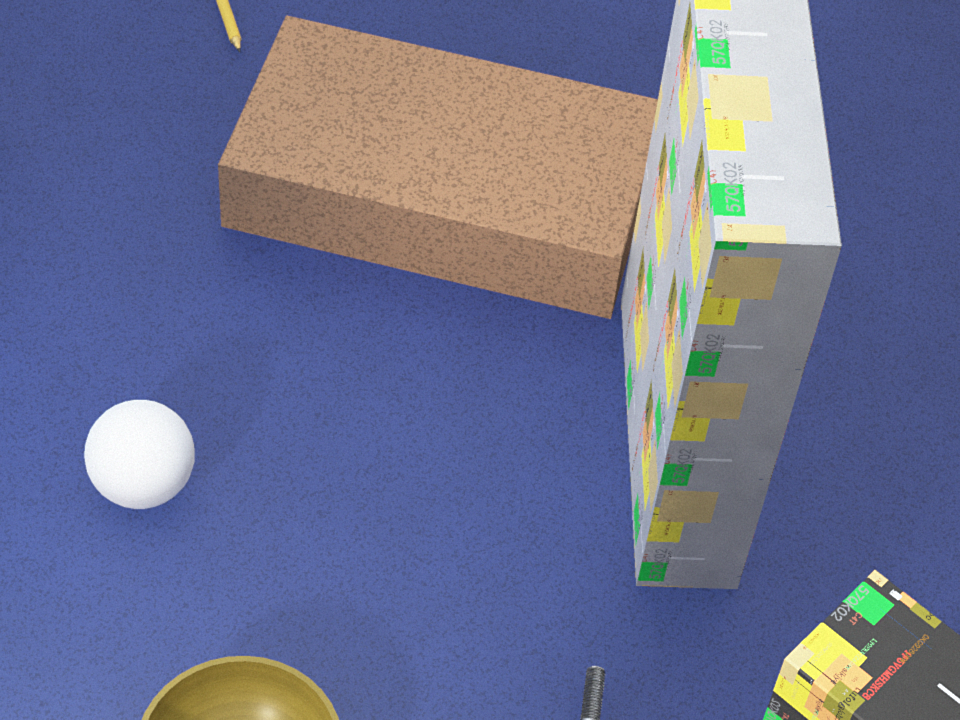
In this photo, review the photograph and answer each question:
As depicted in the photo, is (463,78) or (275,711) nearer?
(275,711)

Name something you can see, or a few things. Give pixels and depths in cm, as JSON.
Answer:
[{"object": "ball", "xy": [139, 454], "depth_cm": 108.3}, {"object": "bolt", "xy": [593, 693], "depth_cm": 105.6}]

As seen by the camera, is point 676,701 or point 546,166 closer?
point 676,701

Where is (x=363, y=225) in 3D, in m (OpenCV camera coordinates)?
(-0.066, -0.077, 1.213)

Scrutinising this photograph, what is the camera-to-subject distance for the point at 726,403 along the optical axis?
3.235ft

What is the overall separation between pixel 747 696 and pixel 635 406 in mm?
168

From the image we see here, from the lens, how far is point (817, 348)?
1219 mm

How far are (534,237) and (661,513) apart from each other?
0.20 m

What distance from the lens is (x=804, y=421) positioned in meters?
1.19

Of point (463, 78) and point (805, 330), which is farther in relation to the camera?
point (463, 78)

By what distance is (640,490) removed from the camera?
111.1cm

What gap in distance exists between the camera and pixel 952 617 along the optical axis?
1115 millimetres

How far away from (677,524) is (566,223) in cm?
20.8

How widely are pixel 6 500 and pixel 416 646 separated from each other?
0.761ft

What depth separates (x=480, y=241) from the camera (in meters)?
1.20

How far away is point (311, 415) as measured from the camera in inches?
45.99

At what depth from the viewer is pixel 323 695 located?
1.02m

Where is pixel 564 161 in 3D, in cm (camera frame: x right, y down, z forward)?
(4.8, -11.4, 122.1)
